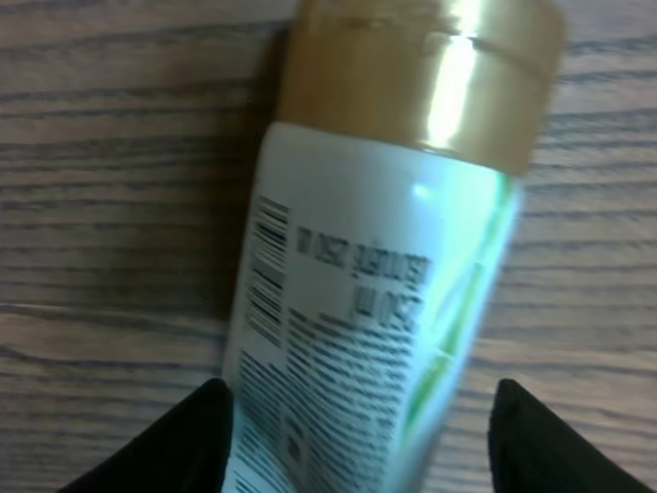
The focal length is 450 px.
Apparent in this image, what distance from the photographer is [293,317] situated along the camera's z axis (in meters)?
0.074

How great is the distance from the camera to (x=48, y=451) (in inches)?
5.00

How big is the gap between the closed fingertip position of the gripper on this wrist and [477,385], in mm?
48

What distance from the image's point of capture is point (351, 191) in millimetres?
64

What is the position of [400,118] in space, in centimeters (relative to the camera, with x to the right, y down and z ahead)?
(1.0, -1.8, 6.2)

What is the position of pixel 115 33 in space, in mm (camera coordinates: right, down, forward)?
(-49, -49, 105)

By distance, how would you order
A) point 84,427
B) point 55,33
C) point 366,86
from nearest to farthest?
point 366,86, point 55,33, point 84,427

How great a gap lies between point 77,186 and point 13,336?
0.044 meters

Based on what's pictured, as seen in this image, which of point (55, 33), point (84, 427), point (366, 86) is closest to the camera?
point (366, 86)

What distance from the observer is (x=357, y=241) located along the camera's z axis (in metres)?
0.064

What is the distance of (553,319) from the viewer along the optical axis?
0.120 meters

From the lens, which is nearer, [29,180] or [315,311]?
[315,311]

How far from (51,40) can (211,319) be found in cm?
7.6

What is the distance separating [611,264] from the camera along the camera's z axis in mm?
117

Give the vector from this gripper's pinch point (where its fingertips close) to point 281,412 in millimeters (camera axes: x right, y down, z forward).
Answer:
(-13, -4, -14)

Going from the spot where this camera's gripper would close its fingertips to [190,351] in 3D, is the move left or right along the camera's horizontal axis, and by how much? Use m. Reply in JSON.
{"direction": "left", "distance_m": 0.041}

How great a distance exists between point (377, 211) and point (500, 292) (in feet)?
0.231

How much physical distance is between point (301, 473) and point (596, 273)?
0.304 ft

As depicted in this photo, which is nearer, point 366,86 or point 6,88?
point 366,86

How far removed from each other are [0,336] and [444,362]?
11.6cm

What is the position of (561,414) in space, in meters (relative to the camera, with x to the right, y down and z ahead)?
(0.069, 0.049, 0.126)

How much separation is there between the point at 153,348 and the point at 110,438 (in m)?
0.030

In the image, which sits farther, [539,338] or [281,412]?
[539,338]

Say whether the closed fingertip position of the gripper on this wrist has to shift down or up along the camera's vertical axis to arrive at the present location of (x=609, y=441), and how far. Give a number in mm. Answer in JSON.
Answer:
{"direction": "down", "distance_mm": 25}

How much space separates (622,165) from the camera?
0.111 m

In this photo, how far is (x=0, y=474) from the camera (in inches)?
5.05

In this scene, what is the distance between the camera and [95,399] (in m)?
0.124
